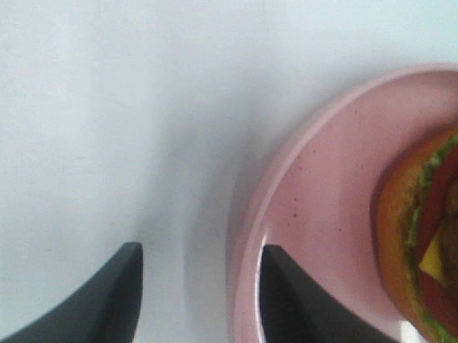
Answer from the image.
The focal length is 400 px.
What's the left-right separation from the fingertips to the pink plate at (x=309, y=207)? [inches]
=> Close to 1.6 in right.
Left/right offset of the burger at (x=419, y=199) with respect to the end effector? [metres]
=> It comes to 0.086 m right.
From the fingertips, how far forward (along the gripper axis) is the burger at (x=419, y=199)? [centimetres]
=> It's 5.7 cm.
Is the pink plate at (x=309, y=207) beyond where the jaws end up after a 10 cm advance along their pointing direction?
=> nope
